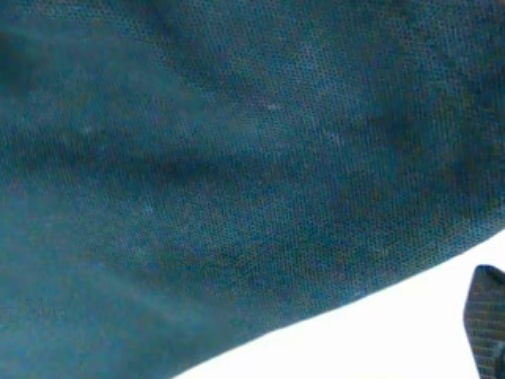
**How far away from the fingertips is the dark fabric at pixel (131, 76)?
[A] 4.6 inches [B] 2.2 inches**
B

